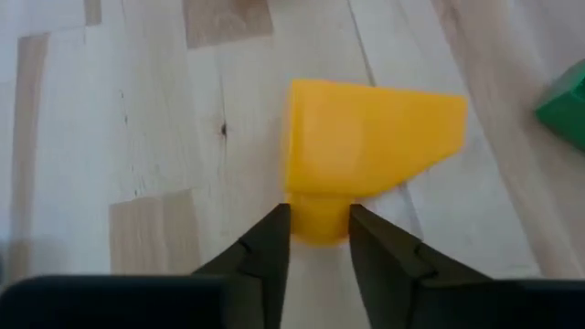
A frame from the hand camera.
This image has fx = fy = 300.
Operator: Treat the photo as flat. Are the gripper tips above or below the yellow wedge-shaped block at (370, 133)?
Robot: Below
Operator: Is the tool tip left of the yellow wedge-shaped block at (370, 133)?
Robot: Yes
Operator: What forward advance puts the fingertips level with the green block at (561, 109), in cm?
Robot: Approximately 3 centimeters
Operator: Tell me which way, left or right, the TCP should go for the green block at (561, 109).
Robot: Right
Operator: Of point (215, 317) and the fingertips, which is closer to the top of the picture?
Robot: The fingertips
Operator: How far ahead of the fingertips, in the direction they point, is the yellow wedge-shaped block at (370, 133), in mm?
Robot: Approximately 13 millimeters
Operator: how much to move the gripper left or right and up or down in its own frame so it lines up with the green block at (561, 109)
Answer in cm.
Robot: 11 centimeters right / 3 centimeters up
